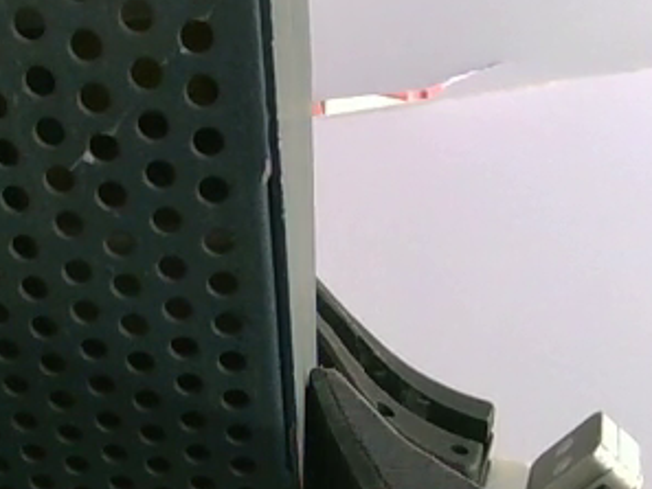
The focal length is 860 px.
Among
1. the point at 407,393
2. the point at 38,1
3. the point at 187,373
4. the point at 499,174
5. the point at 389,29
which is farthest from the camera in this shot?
the point at 499,174

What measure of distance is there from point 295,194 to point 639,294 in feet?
2.599

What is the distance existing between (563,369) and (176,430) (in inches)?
30.03

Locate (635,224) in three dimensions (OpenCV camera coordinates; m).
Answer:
(0.286, -0.018, 0.857)

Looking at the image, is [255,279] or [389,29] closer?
[255,279]

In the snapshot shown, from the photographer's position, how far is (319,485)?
0.386ft

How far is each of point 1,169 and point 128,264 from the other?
0.016 metres

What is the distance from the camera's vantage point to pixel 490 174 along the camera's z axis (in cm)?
89.1

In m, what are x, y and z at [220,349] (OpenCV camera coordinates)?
(-0.012, 0.012, 0.094)

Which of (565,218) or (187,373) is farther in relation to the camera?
(565,218)

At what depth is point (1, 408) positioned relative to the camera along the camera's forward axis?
9.8cm

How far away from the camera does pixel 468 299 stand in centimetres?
85.1

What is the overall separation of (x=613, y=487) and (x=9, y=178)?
323mm

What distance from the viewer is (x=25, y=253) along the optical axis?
0.089 m

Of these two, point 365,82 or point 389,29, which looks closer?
point 389,29

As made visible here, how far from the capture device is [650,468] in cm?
78.5

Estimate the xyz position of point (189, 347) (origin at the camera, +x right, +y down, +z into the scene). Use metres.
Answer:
(-0.015, 0.012, 0.096)

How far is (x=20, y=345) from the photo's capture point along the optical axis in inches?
3.69

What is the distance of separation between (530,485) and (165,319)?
1.040 ft

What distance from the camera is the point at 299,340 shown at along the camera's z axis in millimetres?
105

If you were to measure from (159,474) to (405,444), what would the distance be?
0.031m

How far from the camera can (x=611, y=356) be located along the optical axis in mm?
820

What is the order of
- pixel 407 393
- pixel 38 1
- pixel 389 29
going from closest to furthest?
pixel 38 1, pixel 407 393, pixel 389 29
